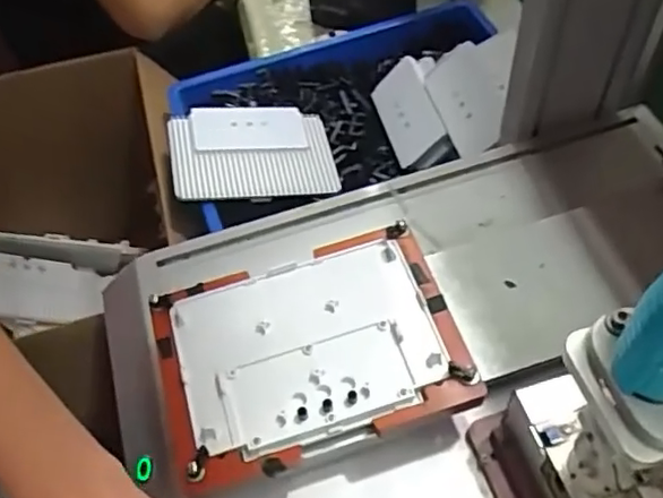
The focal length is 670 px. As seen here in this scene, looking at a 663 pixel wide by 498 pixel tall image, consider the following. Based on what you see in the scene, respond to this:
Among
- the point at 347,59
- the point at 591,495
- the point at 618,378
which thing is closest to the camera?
the point at 618,378

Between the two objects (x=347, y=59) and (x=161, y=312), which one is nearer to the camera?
(x=161, y=312)

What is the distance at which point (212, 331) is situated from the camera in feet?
1.661

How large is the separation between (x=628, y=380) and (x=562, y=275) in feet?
0.923

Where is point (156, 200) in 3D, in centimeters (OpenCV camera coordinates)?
(-28.0, -7.7, 106.9)

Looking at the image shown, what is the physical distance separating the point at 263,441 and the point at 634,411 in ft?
0.849

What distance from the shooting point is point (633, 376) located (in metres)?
0.271

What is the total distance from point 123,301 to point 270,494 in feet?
0.782

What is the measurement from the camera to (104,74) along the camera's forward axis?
961mm

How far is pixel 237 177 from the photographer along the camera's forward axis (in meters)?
0.786

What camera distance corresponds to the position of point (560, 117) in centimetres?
67.2

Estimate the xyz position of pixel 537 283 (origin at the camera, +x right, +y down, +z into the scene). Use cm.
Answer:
(16.8, 2.8, 54.5)

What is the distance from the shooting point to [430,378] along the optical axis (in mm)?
477

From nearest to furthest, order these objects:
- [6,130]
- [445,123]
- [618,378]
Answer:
1. [618,378]
2. [445,123]
3. [6,130]

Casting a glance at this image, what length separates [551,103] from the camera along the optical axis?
66.5 centimetres

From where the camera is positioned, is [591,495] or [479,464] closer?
[591,495]

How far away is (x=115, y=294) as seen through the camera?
24.94 inches

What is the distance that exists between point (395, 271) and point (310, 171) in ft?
1.038

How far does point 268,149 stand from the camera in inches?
31.32

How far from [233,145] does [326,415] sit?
1.422ft

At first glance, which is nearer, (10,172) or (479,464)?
(479,464)

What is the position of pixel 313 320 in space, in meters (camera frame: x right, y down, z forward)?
(-0.013, 0.055, 0.508)

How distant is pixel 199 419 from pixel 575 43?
461mm
